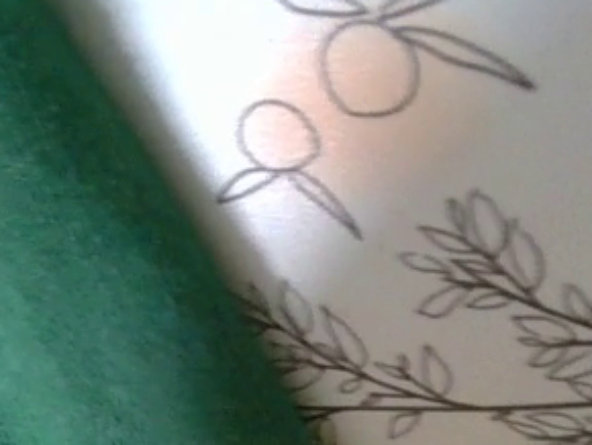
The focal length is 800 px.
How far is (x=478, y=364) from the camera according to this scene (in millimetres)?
61

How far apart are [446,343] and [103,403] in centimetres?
3.6

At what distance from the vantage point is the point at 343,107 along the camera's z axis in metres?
0.06

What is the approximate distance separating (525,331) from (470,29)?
22mm

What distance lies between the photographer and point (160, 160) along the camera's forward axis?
0.210 ft

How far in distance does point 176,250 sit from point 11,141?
16 millimetres

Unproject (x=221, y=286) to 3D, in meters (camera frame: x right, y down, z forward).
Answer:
(-0.006, 0.006, 0.069)

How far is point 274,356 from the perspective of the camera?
0.232 feet

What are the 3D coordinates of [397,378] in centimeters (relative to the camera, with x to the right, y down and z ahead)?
(0.8, 1.3, 6.6)

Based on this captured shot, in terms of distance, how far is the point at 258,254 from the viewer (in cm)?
6.5

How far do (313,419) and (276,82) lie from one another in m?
0.03

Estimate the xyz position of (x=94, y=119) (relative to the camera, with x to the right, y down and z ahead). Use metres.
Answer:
(-0.016, -0.008, 0.063)

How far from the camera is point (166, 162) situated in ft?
0.21

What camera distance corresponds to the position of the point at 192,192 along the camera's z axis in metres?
0.06

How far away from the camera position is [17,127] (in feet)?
0.21

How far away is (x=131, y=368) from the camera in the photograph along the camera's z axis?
74 millimetres
